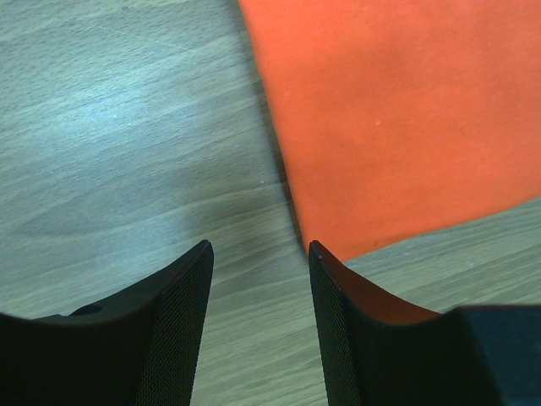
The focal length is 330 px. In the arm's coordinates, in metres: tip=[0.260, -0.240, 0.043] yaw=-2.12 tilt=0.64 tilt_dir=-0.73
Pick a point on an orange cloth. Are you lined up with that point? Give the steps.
Orange cloth: pixel (404, 101)
Going straight down, the gripper lands at: (254, 222)
Offset right in the image ≈ 0.078 m
Offset up in the image ≈ 0.063 m
Image right, in the arm's axes = (cos(yaw), sin(yaw)) = (cos(-2.12), sin(-2.12)) = (-0.522, -0.853)
Image up, in the arm's axes = (-sin(yaw), cos(yaw)) = (0.853, -0.522)
Move = offset right × image right + offset up × image up = 0.078 × (-0.522, -0.853) + 0.063 × (0.853, -0.522) = (0.013, -0.099) m
Target = tip + move = (0.260, -0.240) + (0.013, -0.099) = (0.273, -0.339) m
Length of the move = √(0.013² + (-0.099)²) = 0.100 m
Lined up (within 0.02 m)? 0.100 ≥ 0.02, so no
